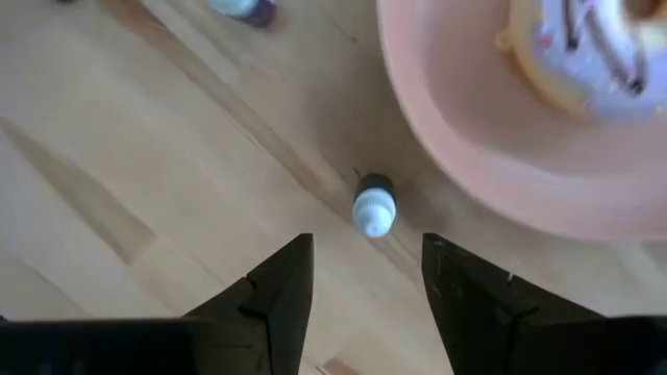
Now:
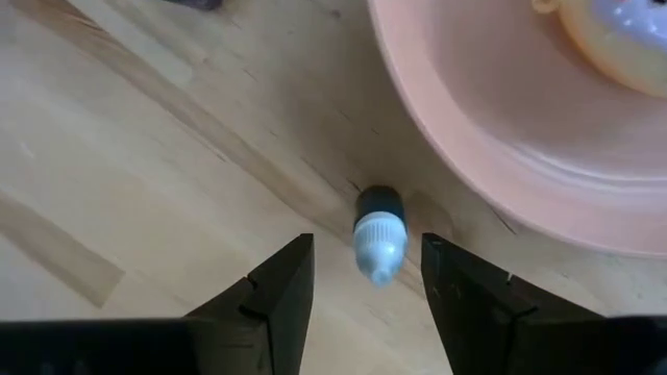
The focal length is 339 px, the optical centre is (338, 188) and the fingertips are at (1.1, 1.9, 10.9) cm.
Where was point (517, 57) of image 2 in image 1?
[485, 82]
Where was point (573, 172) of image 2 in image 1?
[530, 172]
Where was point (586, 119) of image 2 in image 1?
[537, 133]
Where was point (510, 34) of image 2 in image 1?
[480, 65]
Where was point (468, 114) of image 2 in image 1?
[452, 127]
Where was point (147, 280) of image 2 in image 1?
[176, 244]
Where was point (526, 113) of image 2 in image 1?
[494, 125]
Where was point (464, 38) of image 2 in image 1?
[448, 65]
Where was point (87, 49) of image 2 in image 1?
[158, 48]
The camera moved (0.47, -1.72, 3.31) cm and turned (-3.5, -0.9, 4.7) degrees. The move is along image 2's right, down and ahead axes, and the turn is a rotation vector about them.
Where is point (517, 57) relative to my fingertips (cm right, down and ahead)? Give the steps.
Match in image 1: (485, 82)
Lens distortion: small
With the camera's turn undone = (485, 82) rotated by (3.5, 0.9, -4.7) degrees = (484, 46)
Shift in x = 484 − 517 = -33 px
Pixels from centre = 484 − 338 = 146 px
Depth = (focal length × move right − pixels from centre × move ahead) / shift = (339 × 0.47 − 146 × 3.31) / (-33) = (159.33 − 483.26) / (-33) = -323.93 / (-33) = 9.8 cm
Right of the camera = (x − centre x) × depth / focal length = (517 − 338) × 9.8 / 339 = 5.2 cm
Down from the camera = (y − centre y) × depth / focal length = (57 − 188) × 9.8 / 339 = -3.8 cm
From the fingertips = (right, down, depth) − fingertips = (5.2, -3.8, 9.8) − (1.1, 1.9, 10.9) = (4.1, -5.7, -1.1) cm
Would closing now pinch that exact spot? no
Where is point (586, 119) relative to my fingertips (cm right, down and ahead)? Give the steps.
Match in image 1: (537, 133)
Lens distortion: small
With the camera's turn undone = (537, 133) rotated by (3.5, 0.9, -4.7) degrees = (541, 94)
Shift in x = 541 − 586 = -45 px
Pixels from centre = 541 − 338 = 203 px
Depth = (focal length × move right − pixels from centre × move ahead) / shift = (339 × 0.47 − 203 × 3.31) / (-45) = (159.33 − 671.93) / (-45) = -512.6 / (-45) = 11.4 cm
Right of the camera = (x − centre x) × depth / focal length = (586 − 338) × 11.4 / 339 = 8.3 cm
Down from the camera = (y − centre y) × depth / focal length = (119 − 188) × 11.4 / 339 = -2.3 cm
From the fingertips = (right, down, depth) − fingertips = (8.3, -2.3, 11.4) − (1.1, 1.9, 10.9) = (7.2, -4.2, 0.5) cm
Would closing now pinch that exact spot? no
